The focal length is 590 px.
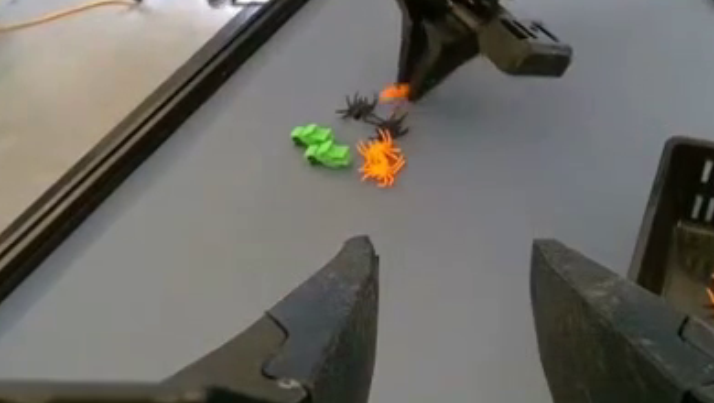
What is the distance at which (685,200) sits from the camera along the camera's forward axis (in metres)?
0.311

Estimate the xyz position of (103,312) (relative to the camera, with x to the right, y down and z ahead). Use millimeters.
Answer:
(-155, 67, 373)

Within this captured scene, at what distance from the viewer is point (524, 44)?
320mm

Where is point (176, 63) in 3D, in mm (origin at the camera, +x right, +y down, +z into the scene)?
(-672, -518, 2219)

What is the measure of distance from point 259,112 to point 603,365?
428 millimetres

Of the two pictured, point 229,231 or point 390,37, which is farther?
point 390,37

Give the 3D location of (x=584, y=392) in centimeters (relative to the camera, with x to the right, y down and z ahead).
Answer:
(3.1, 2.6, 8.1)

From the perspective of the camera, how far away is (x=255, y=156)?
0.442 m

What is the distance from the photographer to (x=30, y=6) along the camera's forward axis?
2.830 metres

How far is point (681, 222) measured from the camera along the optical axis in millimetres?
319

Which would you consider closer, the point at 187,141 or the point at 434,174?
the point at 434,174

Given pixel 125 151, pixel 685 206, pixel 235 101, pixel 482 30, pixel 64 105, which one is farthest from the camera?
pixel 64 105

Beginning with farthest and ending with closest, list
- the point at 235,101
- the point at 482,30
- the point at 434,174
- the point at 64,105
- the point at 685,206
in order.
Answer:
1. the point at 64,105
2. the point at 235,101
3. the point at 434,174
4. the point at 482,30
5. the point at 685,206

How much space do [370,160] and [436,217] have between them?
68 mm

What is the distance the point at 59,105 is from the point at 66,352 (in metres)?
2.114

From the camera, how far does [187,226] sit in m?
0.408

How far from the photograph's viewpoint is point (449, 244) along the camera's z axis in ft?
1.152

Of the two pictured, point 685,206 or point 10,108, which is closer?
point 685,206

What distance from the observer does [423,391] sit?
0.295 m

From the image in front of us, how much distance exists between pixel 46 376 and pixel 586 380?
0.348 metres

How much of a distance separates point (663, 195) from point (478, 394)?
132mm

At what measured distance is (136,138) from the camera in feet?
1.532

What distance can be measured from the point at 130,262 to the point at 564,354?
356 millimetres
